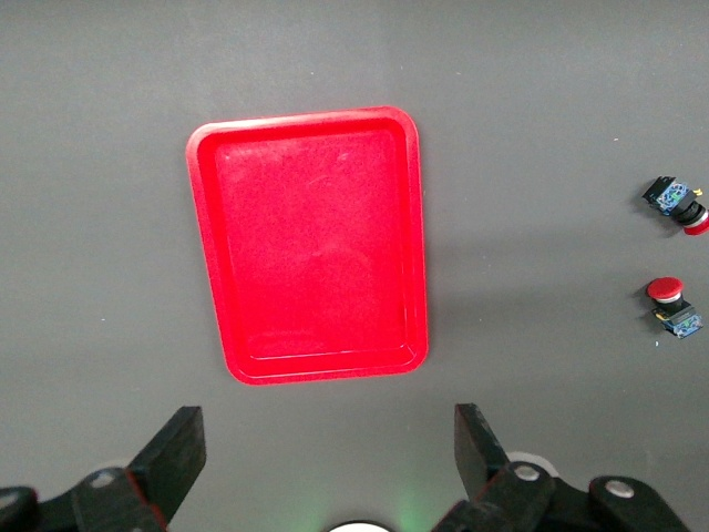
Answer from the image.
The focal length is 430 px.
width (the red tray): 11 inches
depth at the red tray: 22 inches
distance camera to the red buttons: 22 inches
